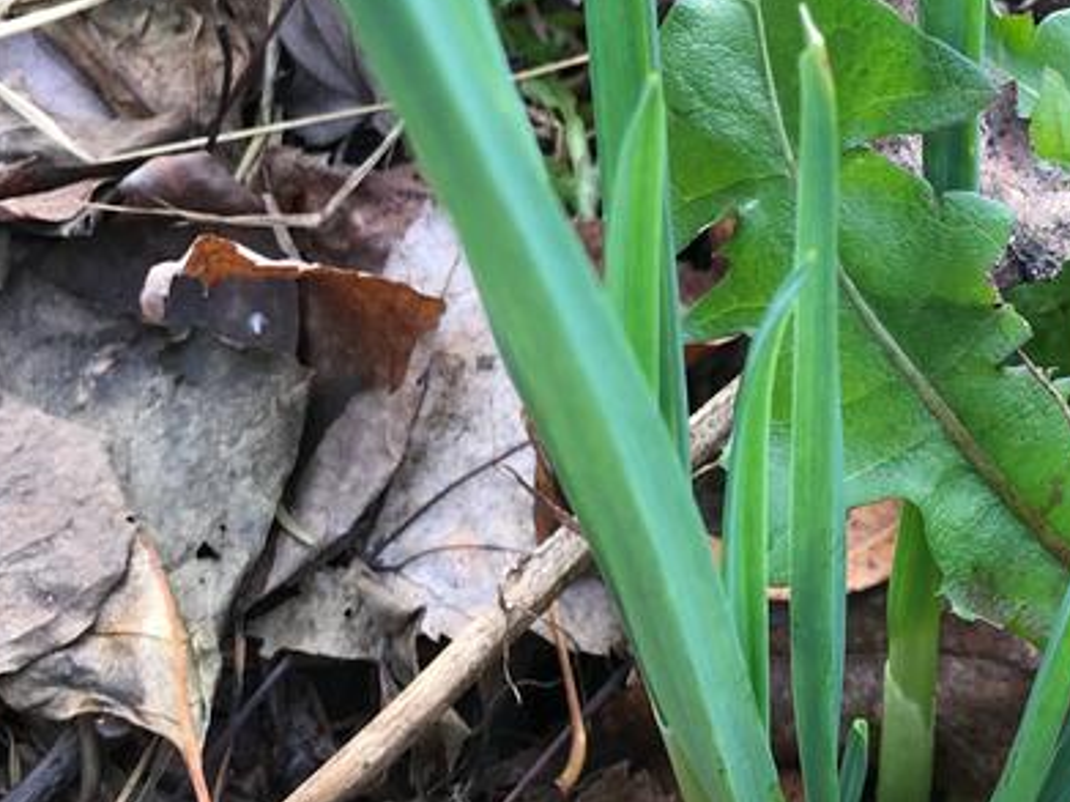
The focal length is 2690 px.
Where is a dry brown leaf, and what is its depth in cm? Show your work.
Location: (409, 480)
Edges: (354, 655), (447, 217)
Size in pixels = sqrt((447 - 354)^2 + (655 - 217)^2) = 448 px
True size ≈ 5.6 cm
Depth = focal length * true size / size in pixels = 2690 * 5.6 / 448 = 33.6 cm
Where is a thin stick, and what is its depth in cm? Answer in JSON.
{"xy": [403, 713], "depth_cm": 31.2}
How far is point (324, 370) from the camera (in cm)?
34.7
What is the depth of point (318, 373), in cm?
34.6
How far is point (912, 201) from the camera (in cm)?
29.0
